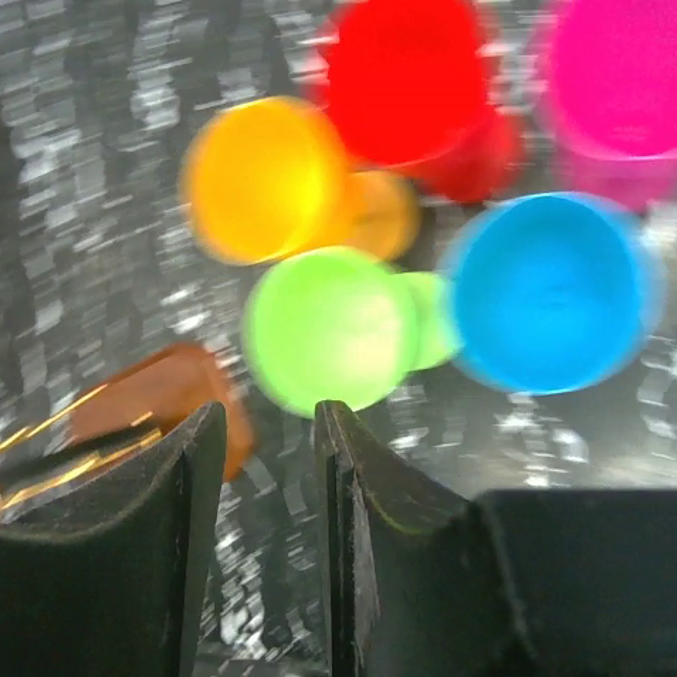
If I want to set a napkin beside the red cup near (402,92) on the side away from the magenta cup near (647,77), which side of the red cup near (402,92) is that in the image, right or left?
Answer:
Left
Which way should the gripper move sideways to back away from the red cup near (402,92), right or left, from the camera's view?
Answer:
Left
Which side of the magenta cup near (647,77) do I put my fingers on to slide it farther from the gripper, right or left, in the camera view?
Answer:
Left
